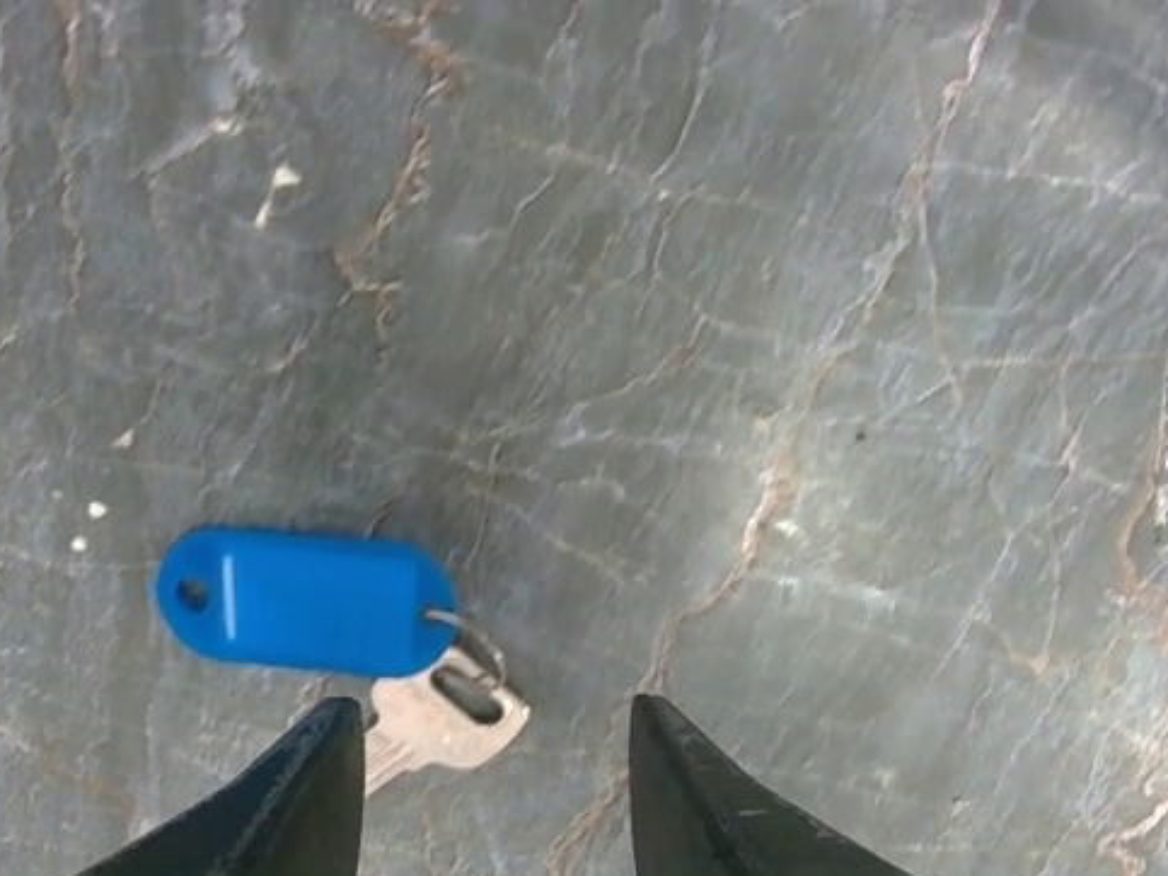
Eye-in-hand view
Which way does the blue tag at (279, 598) travel if it's shoved inward, toward the photo's middle, left or right?
Answer: Right.
Sorting the key at (426, 732) and the blue tag at (279, 598) by pixel row counted from the top, largest first, which ends up first in the list: the key at (426, 732) or the blue tag at (279, 598)?
Answer: The key.
Reading the photo row by row from the top, which of the key at (426, 732) or the blue tag at (279, 598) would you reach first?
Answer: The blue tag.
